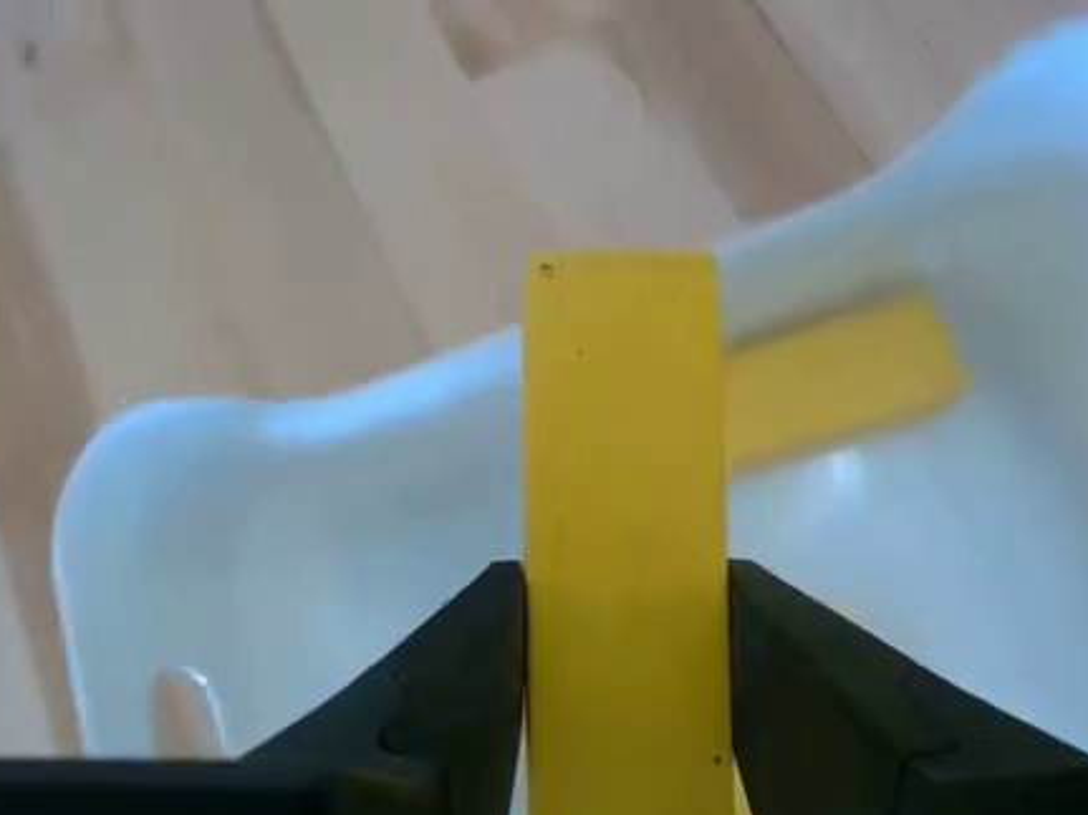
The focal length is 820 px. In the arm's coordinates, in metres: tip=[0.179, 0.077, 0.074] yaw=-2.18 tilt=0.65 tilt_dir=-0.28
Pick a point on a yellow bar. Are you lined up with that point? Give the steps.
Yellow bar: at (624, 541)
Spot straight below the gripper: (618, 597)
Gap right in the image ≈ 0.003 m
Gap up in the image ≈ 0.006 m
Image right, in the arm's axes = (cos(yaw), sin(yaw)) = (cos(-2.18), sin(-2.18)) = (-0.572, -0.820)
Image up, in the arm's axes = (-sin(yaw), cos(yaw)) = (0.820, -0.572)
Move = gap right * image right + gap up * image up = 0.003 * (-0.572, -0.820) + 0.006 * (0.820, -0.572) = (0.003, -0.006) m
Goal = tip + move = (0.179, 0.077) + (0.003, -0.006) = (0.182, 0.071) m
Distance to move = sqrt(0.003^2 + (-0.006)^2) = 0.007 m
Lined up (within 0.02 m)? 0.007 < 0.02, so yes
